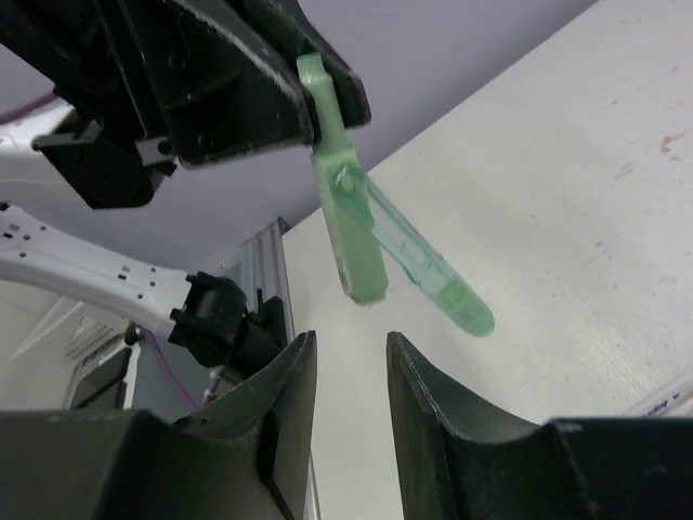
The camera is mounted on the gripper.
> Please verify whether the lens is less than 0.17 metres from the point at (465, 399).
yes
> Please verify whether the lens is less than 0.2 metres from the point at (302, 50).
yes
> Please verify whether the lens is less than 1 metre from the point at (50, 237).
yes
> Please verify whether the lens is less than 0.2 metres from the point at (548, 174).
no
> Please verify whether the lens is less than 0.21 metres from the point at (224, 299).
no
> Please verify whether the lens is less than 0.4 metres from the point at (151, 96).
yes
